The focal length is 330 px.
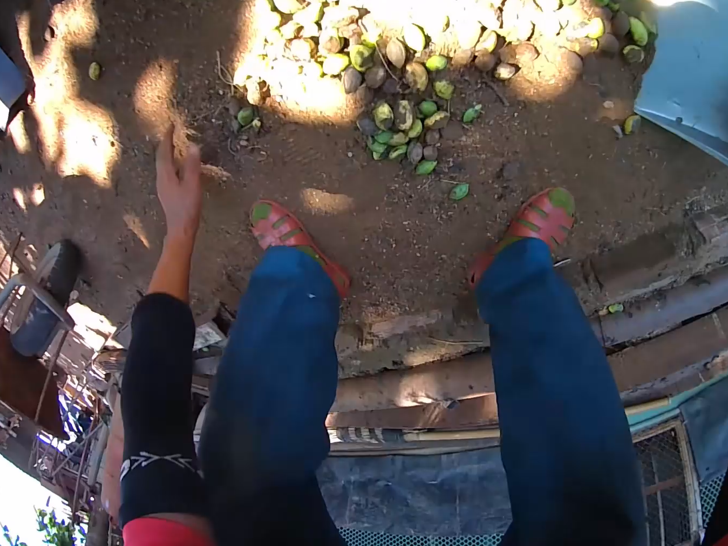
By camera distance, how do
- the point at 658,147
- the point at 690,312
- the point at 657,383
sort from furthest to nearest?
the point at 657,383, the point at 690,312, the point at 658,147

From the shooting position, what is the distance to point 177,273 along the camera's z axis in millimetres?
385

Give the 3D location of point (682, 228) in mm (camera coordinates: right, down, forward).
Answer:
(594, -78, 403)

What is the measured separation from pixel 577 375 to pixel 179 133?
67.3 centimetres

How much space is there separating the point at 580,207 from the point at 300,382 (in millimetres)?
517

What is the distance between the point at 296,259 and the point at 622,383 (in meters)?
0.68

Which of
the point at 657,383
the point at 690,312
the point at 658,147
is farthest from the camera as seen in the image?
the point at 657,383

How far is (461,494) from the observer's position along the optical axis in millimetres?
981

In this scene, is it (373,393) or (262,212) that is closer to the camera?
(262,212)

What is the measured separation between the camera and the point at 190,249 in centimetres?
40.7

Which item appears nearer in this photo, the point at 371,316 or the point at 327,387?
the point at 327,387

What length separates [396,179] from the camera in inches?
19.28

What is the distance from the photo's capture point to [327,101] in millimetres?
383

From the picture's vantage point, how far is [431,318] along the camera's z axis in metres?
0.64

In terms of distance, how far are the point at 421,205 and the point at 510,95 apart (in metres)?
0.22

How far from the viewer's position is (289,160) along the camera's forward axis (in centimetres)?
48.6

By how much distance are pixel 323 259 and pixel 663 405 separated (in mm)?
1133

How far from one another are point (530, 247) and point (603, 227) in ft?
0.59

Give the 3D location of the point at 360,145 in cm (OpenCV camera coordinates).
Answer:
(-0.9, -17.8, 44.2)

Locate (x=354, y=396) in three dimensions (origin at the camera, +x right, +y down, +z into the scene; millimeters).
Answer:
(-30, 300, 772)

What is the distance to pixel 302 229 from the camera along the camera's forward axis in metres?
0.58

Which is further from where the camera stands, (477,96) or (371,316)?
(371,316)

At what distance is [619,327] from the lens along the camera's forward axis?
1.664 ft
